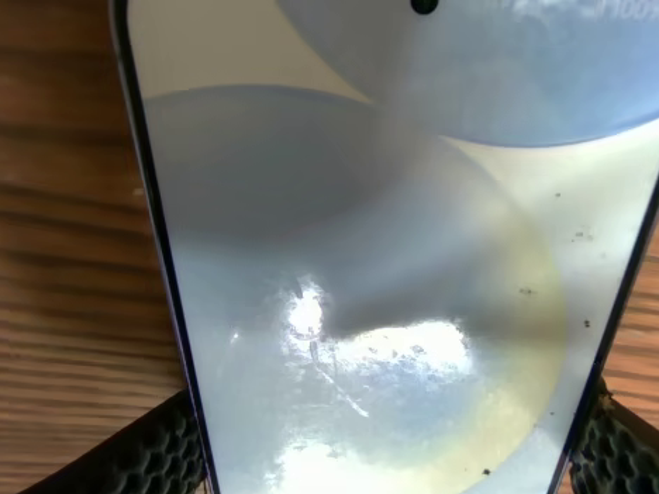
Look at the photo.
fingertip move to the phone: right 1 cm / up 5 cm / forward 0 cm
